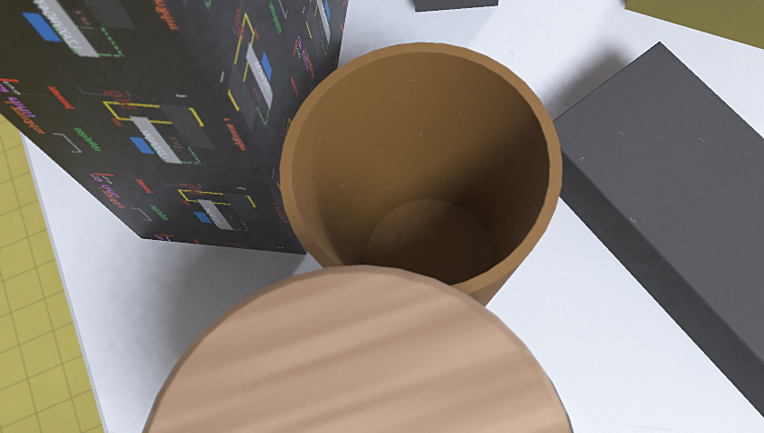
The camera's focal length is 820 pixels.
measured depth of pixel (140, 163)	8.8 inches
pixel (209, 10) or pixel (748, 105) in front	Pixel (209, 10)
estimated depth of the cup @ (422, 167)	10.5 inches
